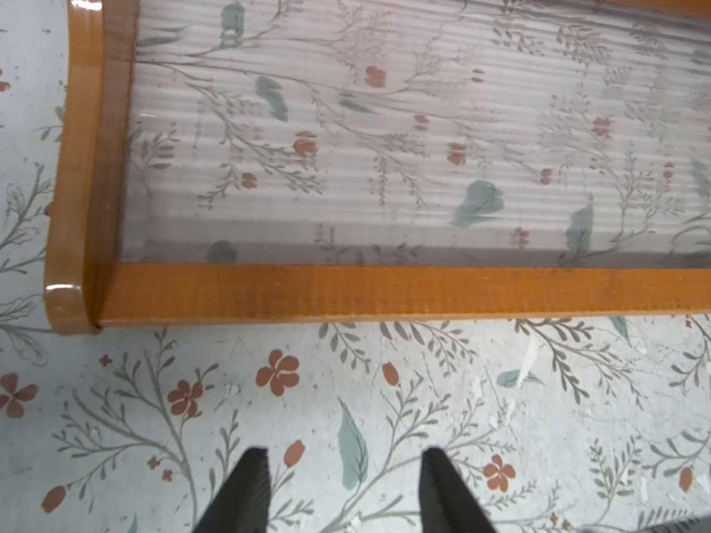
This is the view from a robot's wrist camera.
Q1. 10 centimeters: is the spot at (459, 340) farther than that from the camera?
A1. Yes.

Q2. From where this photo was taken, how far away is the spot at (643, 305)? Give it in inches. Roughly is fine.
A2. Roughly 8 inches.

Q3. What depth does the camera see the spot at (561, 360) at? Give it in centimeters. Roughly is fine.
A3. Roughly 22 centimeters.

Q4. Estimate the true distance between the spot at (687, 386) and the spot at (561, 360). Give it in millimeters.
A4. Roughly 76 millimeters.

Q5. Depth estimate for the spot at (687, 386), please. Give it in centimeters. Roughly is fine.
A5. Roughly 24 centimeters.

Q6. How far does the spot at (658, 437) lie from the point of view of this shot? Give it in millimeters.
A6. Roughly 229 millimeters.

